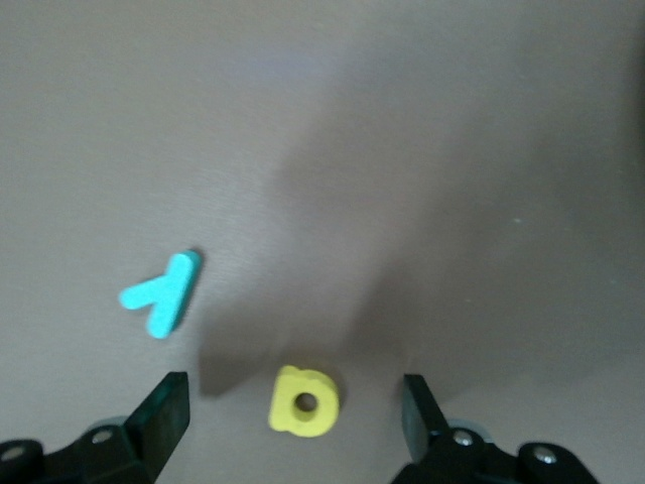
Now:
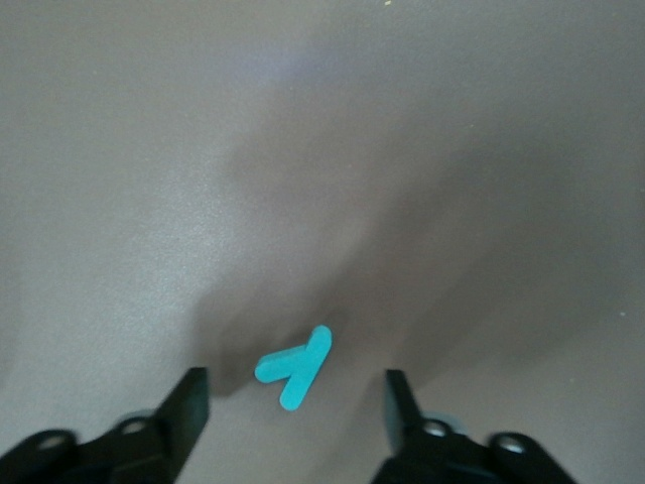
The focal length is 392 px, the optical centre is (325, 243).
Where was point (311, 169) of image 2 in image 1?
[168, 90]
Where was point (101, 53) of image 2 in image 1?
out of view
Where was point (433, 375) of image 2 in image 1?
[312, 299]
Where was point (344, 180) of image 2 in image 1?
[200, 98]
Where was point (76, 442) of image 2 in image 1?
on the gripper
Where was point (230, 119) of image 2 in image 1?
[87, 48]
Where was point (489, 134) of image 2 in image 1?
[343, 34]
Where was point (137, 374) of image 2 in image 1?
[26, 310]
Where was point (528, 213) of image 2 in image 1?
[395, 114]
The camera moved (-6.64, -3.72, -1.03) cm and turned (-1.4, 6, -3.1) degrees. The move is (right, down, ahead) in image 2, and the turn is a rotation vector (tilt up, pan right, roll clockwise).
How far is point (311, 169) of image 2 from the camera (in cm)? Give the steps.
In image 1: (168, 90)
Lens distortion: small
Without the rotation = (168, 90) rotated by (1.4, -6, 3.1) degrees = (126, 61)
Disparity in x = 126 - 311 = -185 px
Pixels from centre = 126 - 325 = -199 px
Depth = (focal length * move right - pixels from centre * move ahead) / disparity = (392 * (-6.64) - (-199) * (-1.03)) / (-185) = (-2602.88 - 204.97) / (-185) = -2807.85 / (-185) = 15.2 cm
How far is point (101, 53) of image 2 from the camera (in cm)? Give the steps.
In image 1: out of view, so can't triangulate
Depth ≈ 14.4 cm
